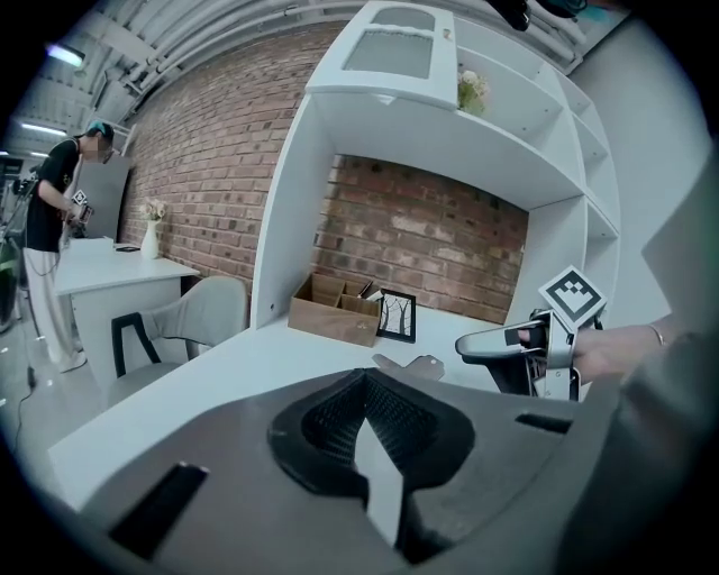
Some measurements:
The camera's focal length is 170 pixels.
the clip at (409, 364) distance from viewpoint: 27.4 cm
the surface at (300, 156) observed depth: 29.2 cm
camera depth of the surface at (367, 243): 56.7 cm
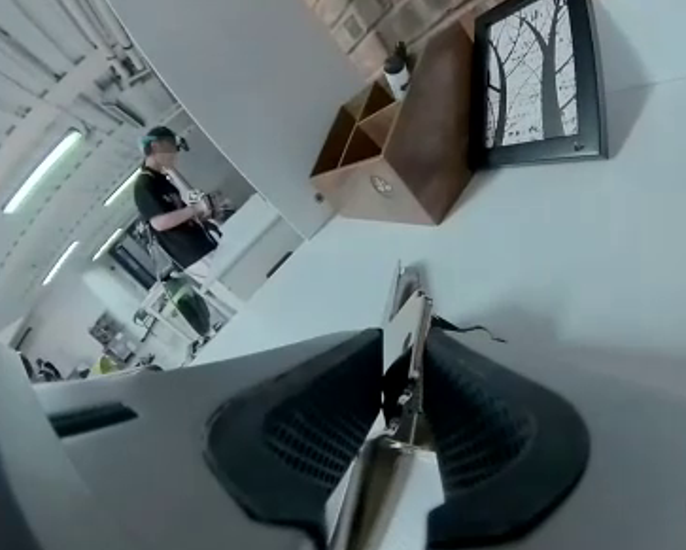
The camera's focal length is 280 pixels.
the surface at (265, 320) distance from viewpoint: 34.5 cm
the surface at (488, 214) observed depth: 17.6 cm
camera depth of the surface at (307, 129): 37.6 cm
